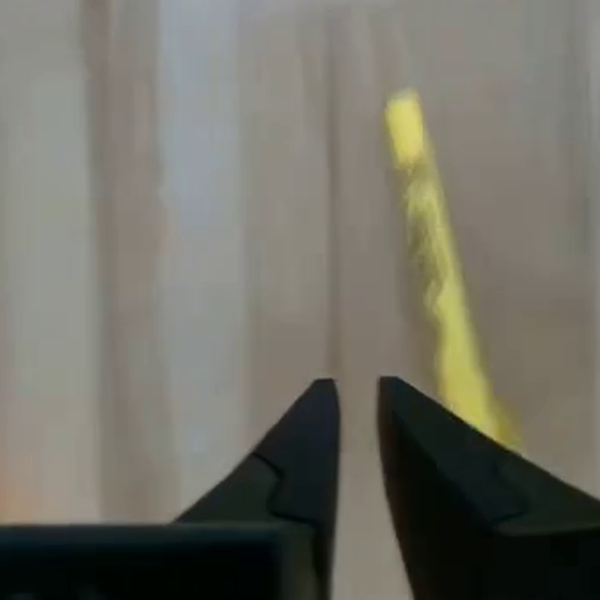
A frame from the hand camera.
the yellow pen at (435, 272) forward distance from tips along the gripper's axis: 6 centimetres
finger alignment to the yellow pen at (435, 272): right 3 centimetres, up 1 centimetre
